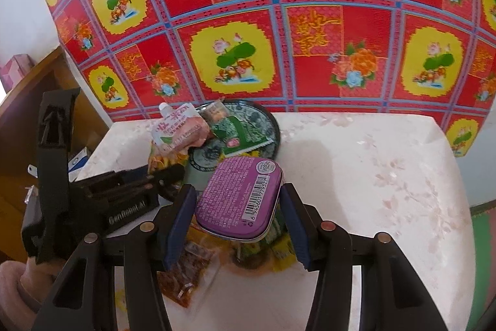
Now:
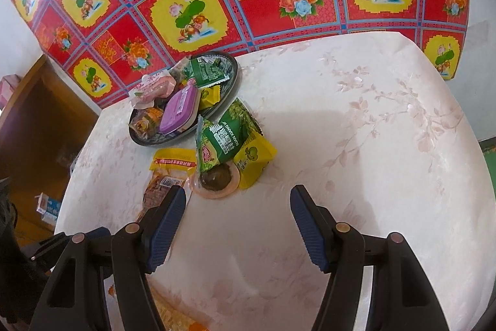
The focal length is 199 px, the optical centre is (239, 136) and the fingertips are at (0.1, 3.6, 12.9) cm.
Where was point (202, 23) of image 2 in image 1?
[246, 69]
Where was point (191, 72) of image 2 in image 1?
[234, 131]
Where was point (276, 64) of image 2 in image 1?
[317, 137]
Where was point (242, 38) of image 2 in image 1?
[284, 94]
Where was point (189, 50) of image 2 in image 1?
[224, 92]
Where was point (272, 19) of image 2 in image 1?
[321, 83]
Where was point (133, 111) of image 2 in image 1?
[152, 146]
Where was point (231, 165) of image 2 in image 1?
[269, 252]
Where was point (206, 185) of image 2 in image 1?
[239, 264]
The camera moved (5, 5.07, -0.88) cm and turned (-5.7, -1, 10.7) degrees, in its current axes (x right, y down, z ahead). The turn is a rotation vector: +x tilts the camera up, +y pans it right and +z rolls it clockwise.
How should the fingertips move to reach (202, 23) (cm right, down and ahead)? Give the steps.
Same point in image 1: (246, 69)
Lens distortion: too large to triangulate
Depth ~ 26.1 cm
Right of the camera ~ -5.5 cm
Down from the camera ~ -16.8 cm
From the fingertips = (right, down, depth) - fingertips = (-5.5, -16.8, 26.1) - (0.1, 3.6, 12.9) = (-5.6, -20.4, 13.2) cm
Between the fingers? no
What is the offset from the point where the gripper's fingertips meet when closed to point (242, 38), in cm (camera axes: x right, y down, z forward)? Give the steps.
Same point in image 1: (284, 94)
Lens distortion: small
Corrected for the turn = (284, 94) rotated by (5.7, 1, -10.7) degrees = (278, 64)
Parallax in x = 278 - 242 = 36 px
Pixels from centre = 278 - 239 = 39 px
Depth = (focal length * move right - pixels from centre * move ahead) / parallax = (199 * 5 - 39 * (-0.88)) / 36 = (995 - (-34.32)) / 36 = 1029.32 / 36 = 28.6 cm
Right of the camera ~ 0.5 cm
Down from the camera ~ -15.4 cm
From the fingertips = (right, down, depth) - fingertips = (0.5, -15.4, 28.6) - (0.1, 3.6, 12.9) = (0.4, -19.0, 15.7) cm
Between the fingers? no
